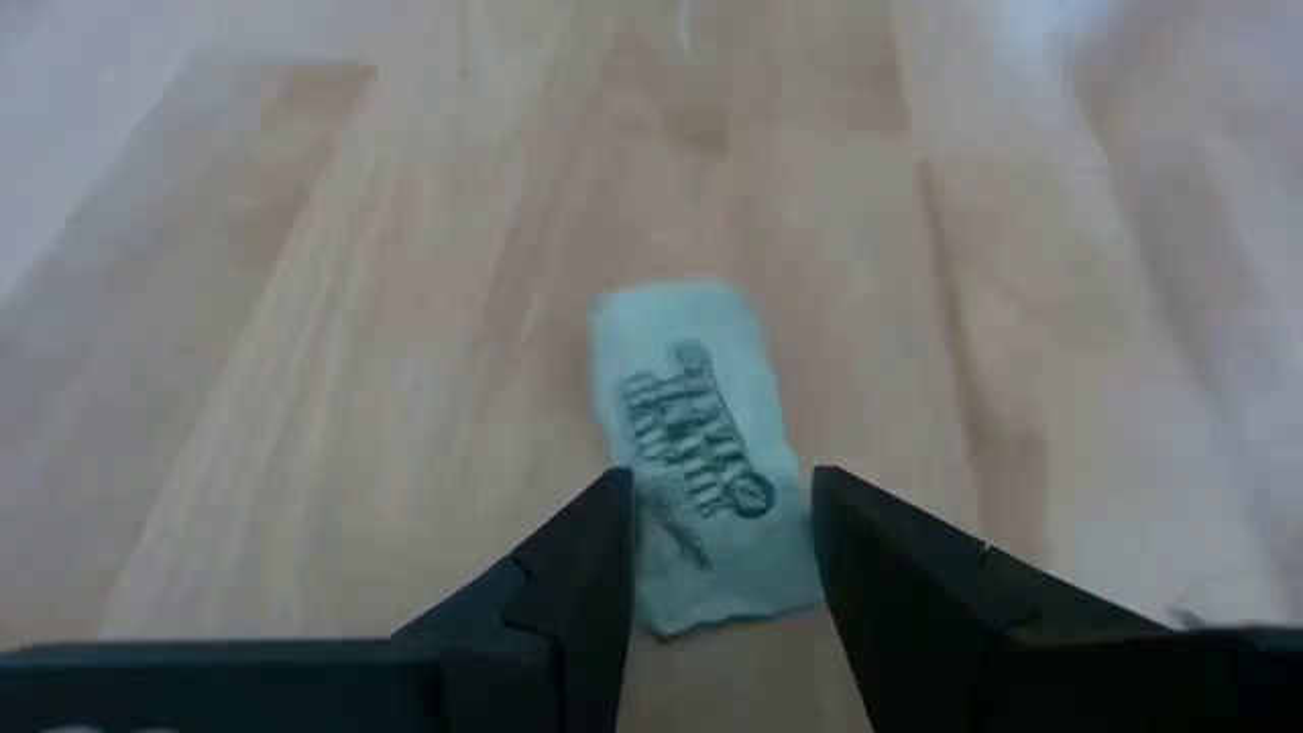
The breadth of the pale green sachet near (693, 428) is about 3.0 cm.
The estimated length of the pale green sachet near (693, 428) is 6.5 cm.
The pale green sachet near (693, 428) lies at roughly 11.7 cm from the camera.
